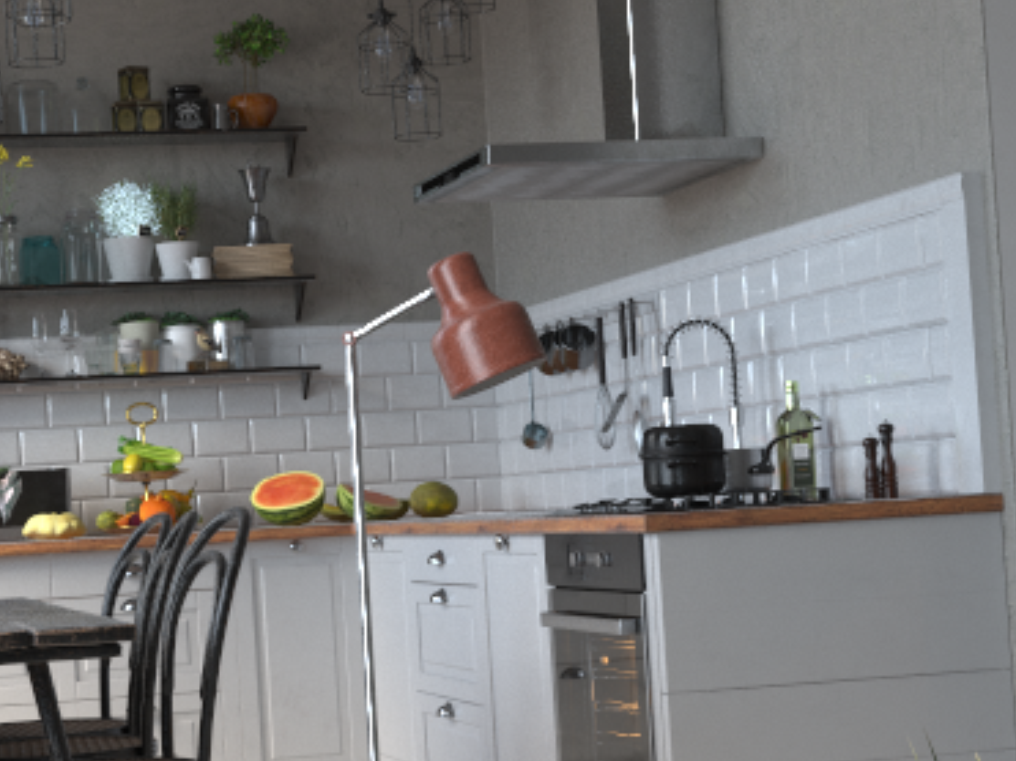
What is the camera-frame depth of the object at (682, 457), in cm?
508.5
